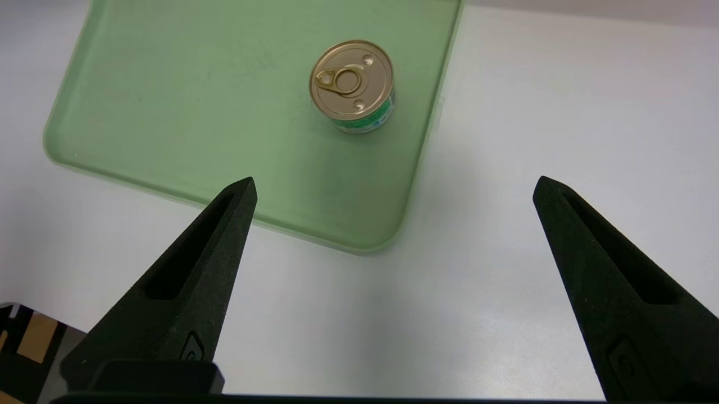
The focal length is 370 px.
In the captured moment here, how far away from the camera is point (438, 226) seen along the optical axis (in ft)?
0.929

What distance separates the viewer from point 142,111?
0.360 m

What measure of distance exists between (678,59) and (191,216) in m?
0.411

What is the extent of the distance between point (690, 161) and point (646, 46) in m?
0.092

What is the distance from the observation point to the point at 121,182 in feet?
1.149

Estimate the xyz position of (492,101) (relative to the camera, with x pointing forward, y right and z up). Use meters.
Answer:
(0.290, 0.104, 0.082)

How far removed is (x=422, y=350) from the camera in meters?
0.271

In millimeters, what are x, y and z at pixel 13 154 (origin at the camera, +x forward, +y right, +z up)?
(388, -374, 54)

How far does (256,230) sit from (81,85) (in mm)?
264

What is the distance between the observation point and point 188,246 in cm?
8.8

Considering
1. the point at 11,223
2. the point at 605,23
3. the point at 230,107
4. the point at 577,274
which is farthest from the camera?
the point at 11,223

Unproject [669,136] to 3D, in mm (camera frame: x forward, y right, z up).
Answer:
(259, 221, 49)

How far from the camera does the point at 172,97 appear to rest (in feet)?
1.164

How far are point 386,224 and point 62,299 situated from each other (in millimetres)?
320

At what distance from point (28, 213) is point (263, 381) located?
0.305 m

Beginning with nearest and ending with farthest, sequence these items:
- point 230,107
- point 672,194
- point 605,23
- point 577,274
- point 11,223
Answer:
point 577,274 → point 672,194 → point 605,23 → point 230,107 → point 11,223

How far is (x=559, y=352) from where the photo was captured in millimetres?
251

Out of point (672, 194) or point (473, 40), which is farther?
point (473, 40)

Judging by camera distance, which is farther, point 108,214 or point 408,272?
point 108,214

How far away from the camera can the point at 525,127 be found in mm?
281

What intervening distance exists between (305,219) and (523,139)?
185 mm

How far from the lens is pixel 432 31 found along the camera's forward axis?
0.310m
